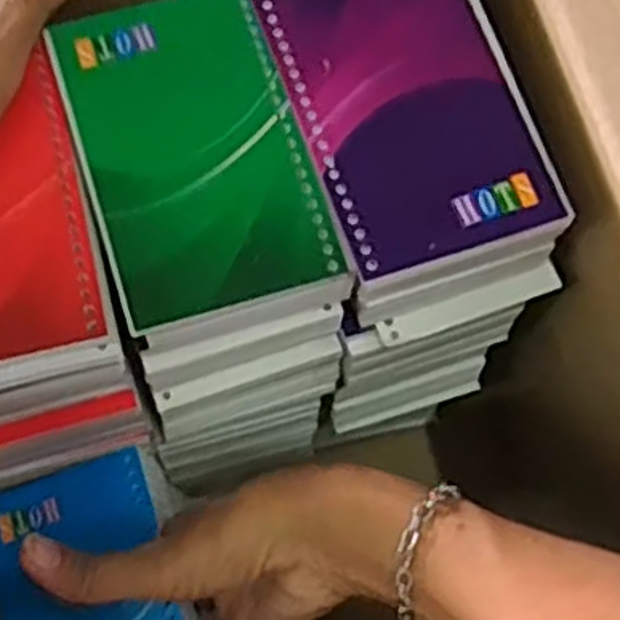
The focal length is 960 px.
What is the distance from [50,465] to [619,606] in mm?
249

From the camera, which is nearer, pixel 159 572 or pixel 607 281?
pixel 159 572

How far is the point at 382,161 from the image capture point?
360mm

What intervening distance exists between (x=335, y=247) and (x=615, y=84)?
121 millimetres

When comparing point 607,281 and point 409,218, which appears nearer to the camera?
point 409,218

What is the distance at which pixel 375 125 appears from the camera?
36.5cm

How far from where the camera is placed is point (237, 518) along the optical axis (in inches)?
13.20

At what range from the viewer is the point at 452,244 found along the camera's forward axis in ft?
1.144

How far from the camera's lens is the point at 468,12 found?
385mm

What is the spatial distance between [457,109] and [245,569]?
0.615 feet

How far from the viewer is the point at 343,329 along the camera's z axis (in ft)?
1.298

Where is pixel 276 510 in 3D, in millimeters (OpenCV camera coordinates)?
(-12, 70, 333)

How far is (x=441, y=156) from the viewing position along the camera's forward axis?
36.1cm

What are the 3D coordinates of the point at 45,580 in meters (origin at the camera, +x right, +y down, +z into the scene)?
(-0.099, 0.101, 0.350)

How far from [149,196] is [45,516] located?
0.518ft

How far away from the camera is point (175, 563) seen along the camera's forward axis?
34.2 centimetres

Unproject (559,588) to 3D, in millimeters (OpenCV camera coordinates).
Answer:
(73, 82, 280)

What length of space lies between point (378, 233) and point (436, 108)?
0.058 m

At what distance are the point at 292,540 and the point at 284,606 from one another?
0.115 ft

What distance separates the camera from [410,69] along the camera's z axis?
1.228 ft
